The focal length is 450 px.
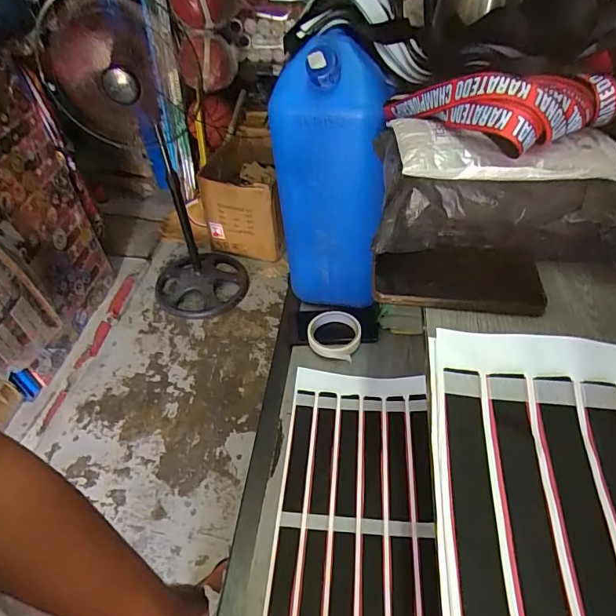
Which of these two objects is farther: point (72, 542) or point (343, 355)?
point (343, 355)

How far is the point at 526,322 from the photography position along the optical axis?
0.42 m

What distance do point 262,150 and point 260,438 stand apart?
77.87 inches

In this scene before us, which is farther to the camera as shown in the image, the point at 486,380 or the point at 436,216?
the point at 436,216

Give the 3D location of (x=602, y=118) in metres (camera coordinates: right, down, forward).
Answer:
(0.296, -0.190, 0.456)

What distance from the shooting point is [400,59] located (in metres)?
0.67

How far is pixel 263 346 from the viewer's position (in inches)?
73.89

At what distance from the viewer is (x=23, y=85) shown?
5.132 ft

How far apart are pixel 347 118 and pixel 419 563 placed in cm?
56.0

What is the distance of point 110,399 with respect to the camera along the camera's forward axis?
1.70 metres

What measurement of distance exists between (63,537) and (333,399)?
0.42 m

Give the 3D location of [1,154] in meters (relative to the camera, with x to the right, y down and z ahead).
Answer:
(-0.968, -0.479, 1.492)

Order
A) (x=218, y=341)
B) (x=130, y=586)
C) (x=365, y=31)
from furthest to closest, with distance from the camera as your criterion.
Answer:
(x=218, y=341) > (x=365, y=31) > (x=130, y=586)

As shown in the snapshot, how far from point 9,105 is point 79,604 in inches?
64.92

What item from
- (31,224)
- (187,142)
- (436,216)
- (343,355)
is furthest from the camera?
(187,142)

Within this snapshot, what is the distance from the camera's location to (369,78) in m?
0.60

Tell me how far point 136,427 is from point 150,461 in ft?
0.50

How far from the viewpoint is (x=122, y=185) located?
2613 mm

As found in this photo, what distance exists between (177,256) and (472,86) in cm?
197.6

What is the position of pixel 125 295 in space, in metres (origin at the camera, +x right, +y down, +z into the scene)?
(-0.824, -0.052, 2.085)

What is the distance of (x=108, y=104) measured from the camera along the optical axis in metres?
1.62

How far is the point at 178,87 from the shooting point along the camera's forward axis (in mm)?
2342

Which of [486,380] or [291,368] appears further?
[291,368]
